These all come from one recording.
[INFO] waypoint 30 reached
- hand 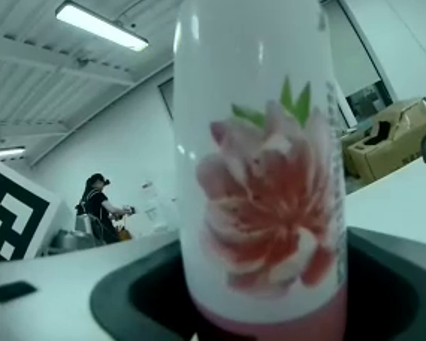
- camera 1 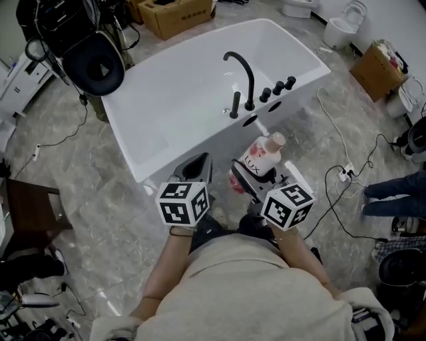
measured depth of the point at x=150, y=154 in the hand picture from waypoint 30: 4.18 m
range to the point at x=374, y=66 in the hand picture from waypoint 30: 2.77 m
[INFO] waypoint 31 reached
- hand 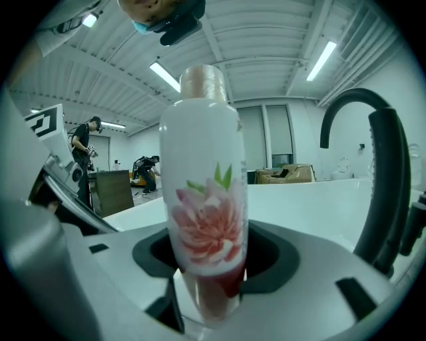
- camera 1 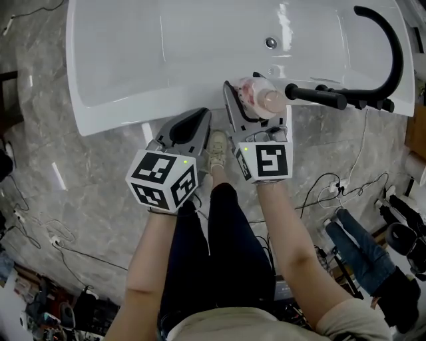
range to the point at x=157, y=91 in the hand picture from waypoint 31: 1.92 m
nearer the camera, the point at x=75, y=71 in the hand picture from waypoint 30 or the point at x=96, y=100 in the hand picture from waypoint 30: the point at x=75, y=71 in the hand picture from waypoint 30
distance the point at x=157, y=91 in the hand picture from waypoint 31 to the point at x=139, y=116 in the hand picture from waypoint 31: 2.31 m
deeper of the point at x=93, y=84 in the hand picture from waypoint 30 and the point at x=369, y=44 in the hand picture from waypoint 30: the point at x=93, y=84 in the hand picture from waypoint 30
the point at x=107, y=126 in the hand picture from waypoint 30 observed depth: 4.41 m
